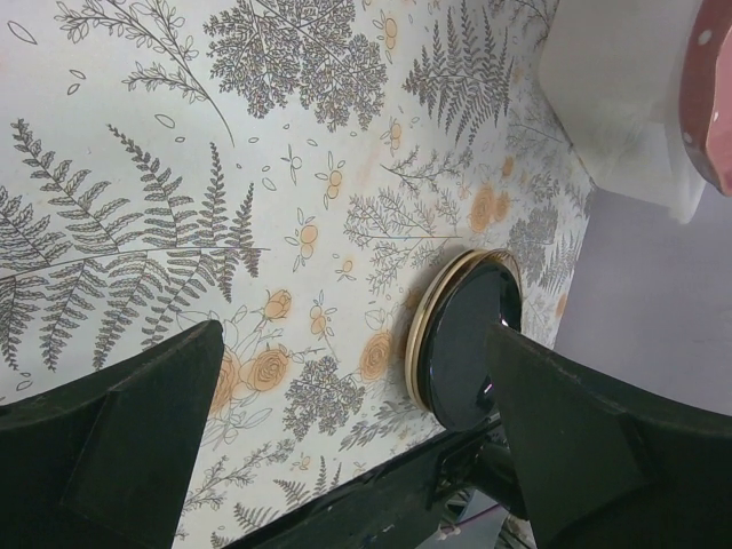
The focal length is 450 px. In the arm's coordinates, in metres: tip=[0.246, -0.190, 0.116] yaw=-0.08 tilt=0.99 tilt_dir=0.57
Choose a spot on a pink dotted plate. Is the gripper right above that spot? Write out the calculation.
Pink dotted plate: pixel (705, 103)
Where the gripper would land: (191, 271)
Gap right in the image: about 0.211 m
Gap up in the image: about 0.076 m
Image right, in the arm's axes = (cos(yaw), sin(yaw)) = (cos(-0.08), sin(-0.08)) = (0.997, -0.080)
Image up, in the arm's axes = (-sin(yaw), cos(yaw)) = (0.080, 0.997)
Move = gap right * image right + gap up * image up = 0.211 * (0.997, -0.080) + 0.076 * (0.080, 0.997) = (0.216, 0.059) m
New position = tip + move = (0.246, -0.190) + (0.216, 0.059) = (0.462, -0.131) m
Distance to move = sqrt(0.216^2 + 0.059^2) = 0.224 m
Lined up (within 0.02 m)? 0.224 >= 0.02, so no
